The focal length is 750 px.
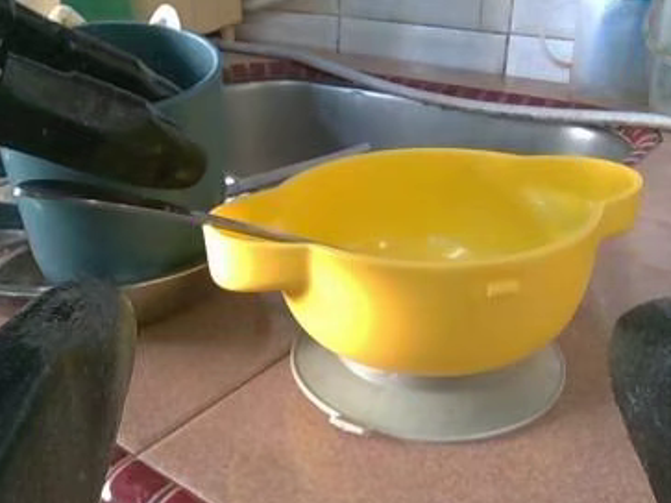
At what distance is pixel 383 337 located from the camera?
0.214 meters

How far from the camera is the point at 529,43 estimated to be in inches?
26.72

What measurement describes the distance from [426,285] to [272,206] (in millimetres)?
76

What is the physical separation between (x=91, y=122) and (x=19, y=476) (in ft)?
0.501

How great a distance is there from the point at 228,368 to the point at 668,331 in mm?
195

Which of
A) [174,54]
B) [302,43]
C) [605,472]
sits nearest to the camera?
[605,472]

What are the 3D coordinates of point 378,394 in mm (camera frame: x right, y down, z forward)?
(14, 46, 241)

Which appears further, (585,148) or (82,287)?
(585,148)

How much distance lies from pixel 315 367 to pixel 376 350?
48 millimetres

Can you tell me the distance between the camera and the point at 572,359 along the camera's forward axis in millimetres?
270

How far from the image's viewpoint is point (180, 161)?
219 millimetres

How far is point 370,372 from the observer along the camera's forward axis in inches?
9.57

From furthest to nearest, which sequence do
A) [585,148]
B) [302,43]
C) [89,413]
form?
[302,43] → [585,148] → [89,413]

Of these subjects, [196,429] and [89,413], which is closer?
[89,413]

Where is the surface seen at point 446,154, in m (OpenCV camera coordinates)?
(0.043, -0.038, 0.292)

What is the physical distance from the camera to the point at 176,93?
25.0 cm

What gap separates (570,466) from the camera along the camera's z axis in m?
0.219

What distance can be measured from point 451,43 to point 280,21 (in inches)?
8.37

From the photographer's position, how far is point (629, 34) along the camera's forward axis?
1.840ft

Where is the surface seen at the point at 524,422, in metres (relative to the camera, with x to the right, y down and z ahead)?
(0.060, 0.054, 0.235)

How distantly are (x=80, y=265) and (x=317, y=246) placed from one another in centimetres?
9.9

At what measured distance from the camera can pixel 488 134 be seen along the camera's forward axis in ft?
2.053
